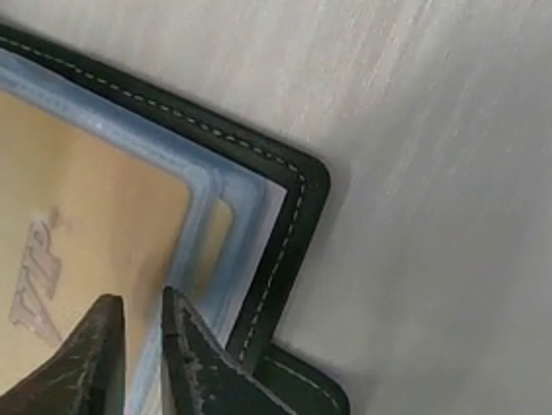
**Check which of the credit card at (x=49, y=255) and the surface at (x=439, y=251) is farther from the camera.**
The credit card at (x=49, y=255).

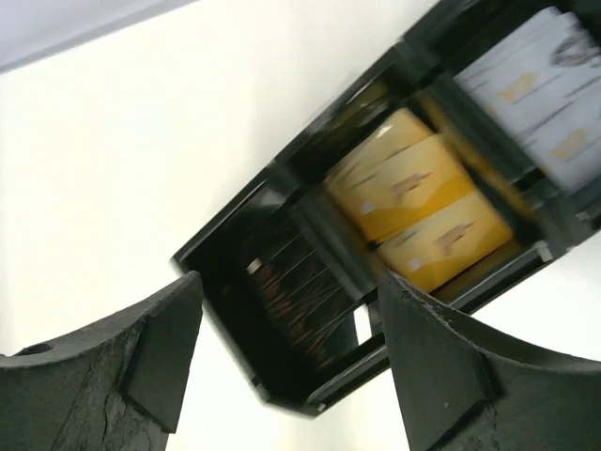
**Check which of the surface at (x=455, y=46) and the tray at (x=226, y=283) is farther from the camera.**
The tray at (x=226, y=283).

